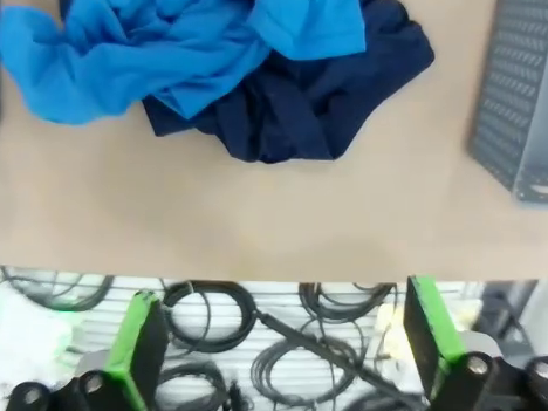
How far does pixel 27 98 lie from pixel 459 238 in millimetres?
570

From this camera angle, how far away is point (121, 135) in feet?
1.544

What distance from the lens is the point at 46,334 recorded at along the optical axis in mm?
700

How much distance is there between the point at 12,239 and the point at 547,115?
0.763m

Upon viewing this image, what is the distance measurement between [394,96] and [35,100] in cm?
38.4

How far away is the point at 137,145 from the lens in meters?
0.479

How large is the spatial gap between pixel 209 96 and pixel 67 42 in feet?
0.474

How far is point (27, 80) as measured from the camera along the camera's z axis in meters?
0.317

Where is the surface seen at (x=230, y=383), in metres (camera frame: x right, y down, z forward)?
(-0.098, 0.385, 0.870)

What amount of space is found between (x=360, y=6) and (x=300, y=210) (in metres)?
0.258

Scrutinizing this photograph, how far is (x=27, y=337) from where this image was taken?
66.5 centimetres

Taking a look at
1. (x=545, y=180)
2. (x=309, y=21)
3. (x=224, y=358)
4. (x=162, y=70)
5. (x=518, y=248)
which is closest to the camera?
(x=162, y=70)

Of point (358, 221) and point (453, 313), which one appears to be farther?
point (453, 313)

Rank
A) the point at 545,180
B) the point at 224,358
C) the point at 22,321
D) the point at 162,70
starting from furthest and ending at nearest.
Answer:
the point at 224,358
the point at 22,321
the point at 545,180
the point at 162,70

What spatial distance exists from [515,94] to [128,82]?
1.312ft

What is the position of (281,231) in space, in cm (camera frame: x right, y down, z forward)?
(1.0, 3.3, 54.8)

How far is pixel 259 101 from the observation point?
0.428 m

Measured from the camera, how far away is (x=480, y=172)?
1.763 ft

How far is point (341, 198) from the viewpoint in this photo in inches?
21.03

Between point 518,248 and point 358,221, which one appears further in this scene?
point 518,248

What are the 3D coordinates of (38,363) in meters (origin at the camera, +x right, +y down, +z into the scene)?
(-0.427, 0.282, 0.652)

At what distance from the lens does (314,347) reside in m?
0.797

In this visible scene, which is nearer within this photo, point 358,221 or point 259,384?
point 358,221
